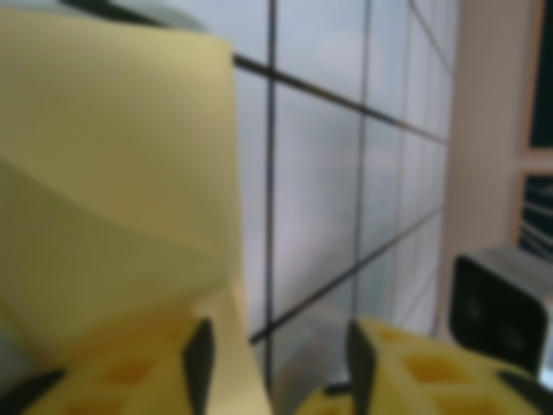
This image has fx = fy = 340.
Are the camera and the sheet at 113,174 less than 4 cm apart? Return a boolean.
False
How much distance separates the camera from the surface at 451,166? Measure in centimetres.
Looks like 59.0 cm.
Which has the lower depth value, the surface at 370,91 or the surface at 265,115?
Closer: the surface at 265,115
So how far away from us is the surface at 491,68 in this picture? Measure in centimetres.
Estimated at 55.0 cm.
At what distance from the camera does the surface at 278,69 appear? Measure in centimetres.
It's about 12.9 cm away.
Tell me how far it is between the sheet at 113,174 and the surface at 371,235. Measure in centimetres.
~19.9 cm
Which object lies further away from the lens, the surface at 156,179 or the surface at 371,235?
the surface at 371,235
